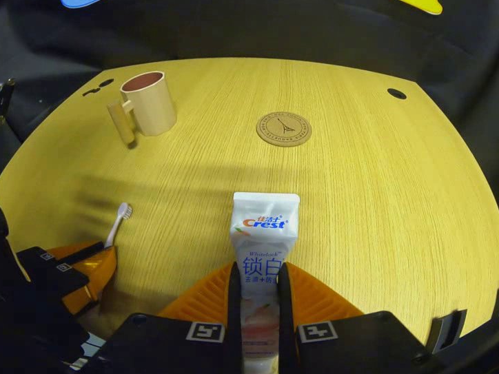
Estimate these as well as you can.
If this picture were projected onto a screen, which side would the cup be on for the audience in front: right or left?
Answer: left
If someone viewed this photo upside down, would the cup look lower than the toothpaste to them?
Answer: yes
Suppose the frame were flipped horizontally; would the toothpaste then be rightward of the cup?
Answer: no
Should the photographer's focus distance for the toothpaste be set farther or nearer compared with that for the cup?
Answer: nearer
